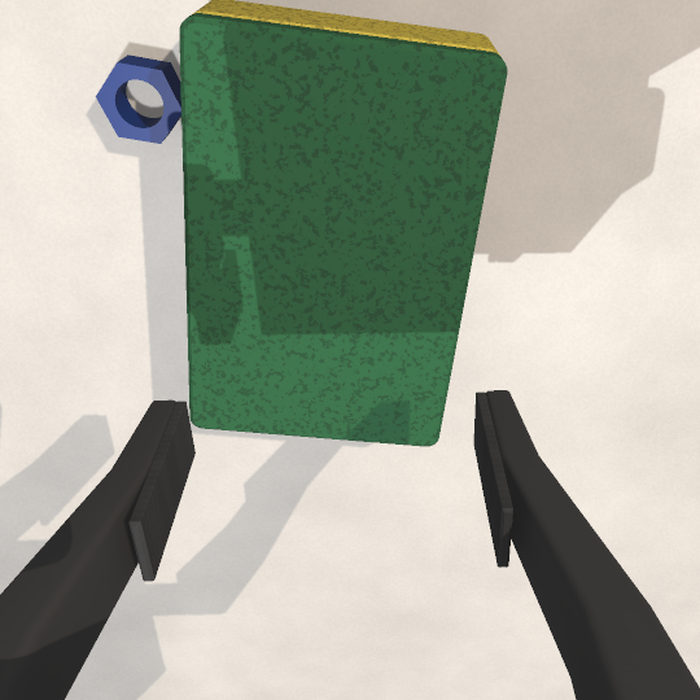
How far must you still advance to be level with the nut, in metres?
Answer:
0.051
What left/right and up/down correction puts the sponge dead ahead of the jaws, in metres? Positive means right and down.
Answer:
[0.000, -0.033]
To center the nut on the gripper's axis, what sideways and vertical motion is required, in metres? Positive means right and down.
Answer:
[-0.046, -0.050]
